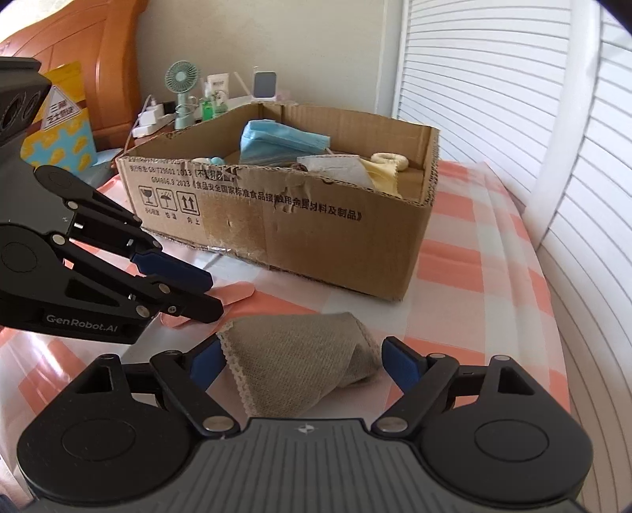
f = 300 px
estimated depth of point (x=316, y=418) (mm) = 133
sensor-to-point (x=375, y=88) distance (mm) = 850
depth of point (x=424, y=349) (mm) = 162
